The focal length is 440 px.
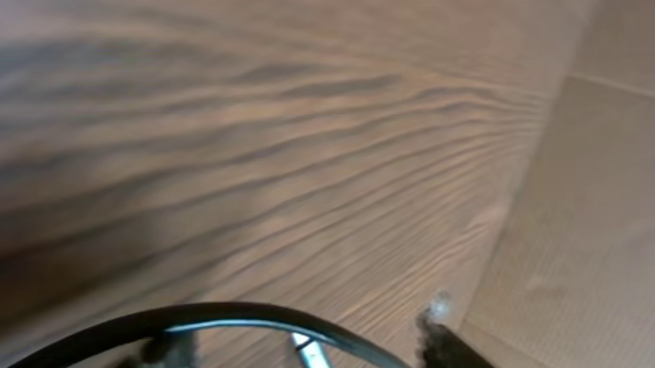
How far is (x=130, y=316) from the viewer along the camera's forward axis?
99 mm

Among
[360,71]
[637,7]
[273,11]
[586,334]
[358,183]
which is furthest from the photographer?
[586,334]

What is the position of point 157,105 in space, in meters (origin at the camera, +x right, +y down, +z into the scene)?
(-0.034, -0.016, 0.088)

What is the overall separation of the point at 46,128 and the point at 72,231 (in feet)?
0.070

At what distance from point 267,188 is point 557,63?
0.460 metres

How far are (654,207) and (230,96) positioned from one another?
0.602 meters

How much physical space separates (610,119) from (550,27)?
240 mm

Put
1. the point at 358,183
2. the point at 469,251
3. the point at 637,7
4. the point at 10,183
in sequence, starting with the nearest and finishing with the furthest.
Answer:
1. the point at 10,183
2. the point at 358,183
3. the point at 469,251
4. the point at 637,7

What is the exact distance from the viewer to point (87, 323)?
0.094 meters

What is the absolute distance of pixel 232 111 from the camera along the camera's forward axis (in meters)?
0.106

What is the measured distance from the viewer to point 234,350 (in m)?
0.147

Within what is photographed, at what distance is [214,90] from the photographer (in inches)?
3.90

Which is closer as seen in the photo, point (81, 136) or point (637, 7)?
point (81, 136)

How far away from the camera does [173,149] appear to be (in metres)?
0.096

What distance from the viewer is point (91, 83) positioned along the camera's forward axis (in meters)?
0.076

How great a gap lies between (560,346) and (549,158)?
26.4 centimetres

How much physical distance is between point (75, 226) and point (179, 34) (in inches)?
1.66

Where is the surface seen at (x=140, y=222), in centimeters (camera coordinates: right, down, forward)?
(-4.1, 0.8, 9.6)

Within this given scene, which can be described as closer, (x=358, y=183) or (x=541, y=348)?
(x=358, y=183)

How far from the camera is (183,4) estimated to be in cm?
8.5

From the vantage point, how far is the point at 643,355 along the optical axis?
56.6 cm

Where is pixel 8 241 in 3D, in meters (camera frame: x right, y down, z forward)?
(-0.054, 0.010, 0.074)

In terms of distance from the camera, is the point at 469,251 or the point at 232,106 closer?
the point at 232,106
